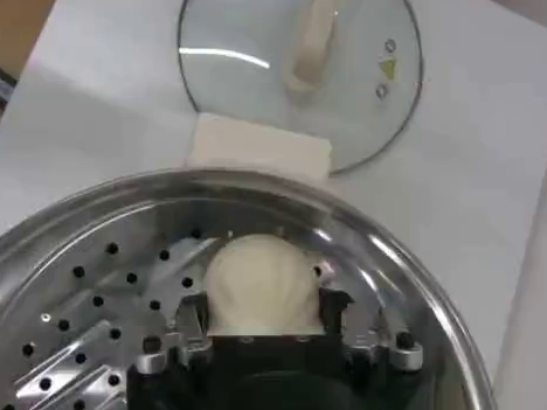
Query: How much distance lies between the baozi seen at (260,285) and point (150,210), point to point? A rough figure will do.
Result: Roughly 9 cm in a straight line.
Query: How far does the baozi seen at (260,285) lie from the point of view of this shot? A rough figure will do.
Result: It's 19 cm away.
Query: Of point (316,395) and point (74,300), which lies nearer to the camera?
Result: Closer: point (316,395)
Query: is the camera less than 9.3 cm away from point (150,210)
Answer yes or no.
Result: No
